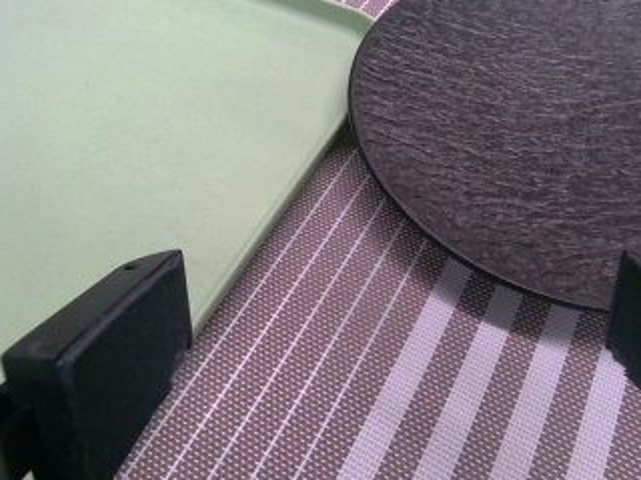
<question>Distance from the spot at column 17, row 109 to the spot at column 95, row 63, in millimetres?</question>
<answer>about 46 millimetres</answer>
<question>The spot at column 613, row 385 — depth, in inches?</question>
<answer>about 6.1 inches</answer>
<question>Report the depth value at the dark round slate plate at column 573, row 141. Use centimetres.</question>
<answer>about 19.8 centimetres</answer>
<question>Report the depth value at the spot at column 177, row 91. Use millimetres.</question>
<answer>about 239 millimetres</answer>
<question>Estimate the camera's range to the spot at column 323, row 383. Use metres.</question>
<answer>about 0.164 metres</answer>
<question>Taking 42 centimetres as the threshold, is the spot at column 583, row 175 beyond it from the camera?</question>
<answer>nope</answer>
